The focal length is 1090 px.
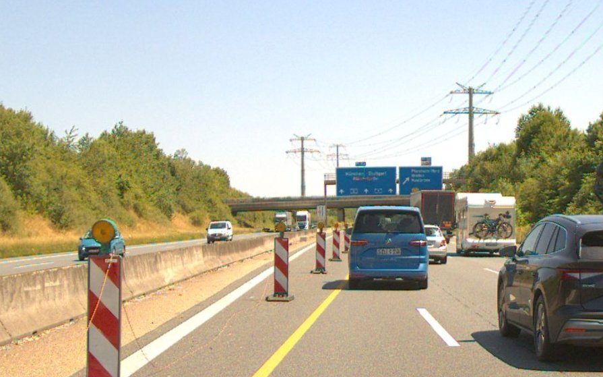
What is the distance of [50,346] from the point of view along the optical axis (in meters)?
13.8

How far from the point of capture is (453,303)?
21.0 m

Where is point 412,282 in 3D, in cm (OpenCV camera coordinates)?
(259, 208, 2523)

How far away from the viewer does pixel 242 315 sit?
59.2 feet

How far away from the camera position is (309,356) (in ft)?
41.4

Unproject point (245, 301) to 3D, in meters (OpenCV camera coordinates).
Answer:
(-1.07, 2.09, 21.26)

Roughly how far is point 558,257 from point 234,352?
3.94 m

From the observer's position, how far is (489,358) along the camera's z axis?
40.3 ft

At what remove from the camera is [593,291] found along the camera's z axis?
1090 cm

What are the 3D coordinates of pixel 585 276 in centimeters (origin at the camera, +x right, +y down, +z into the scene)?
(294, 87, 1104)

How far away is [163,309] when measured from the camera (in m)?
19.6

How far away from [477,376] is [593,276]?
154 cm

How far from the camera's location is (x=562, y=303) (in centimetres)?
1098

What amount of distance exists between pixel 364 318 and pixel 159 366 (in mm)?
6452

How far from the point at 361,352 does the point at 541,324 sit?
7.22 feet

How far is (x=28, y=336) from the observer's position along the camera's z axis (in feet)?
48.6

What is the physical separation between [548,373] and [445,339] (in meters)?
3.46
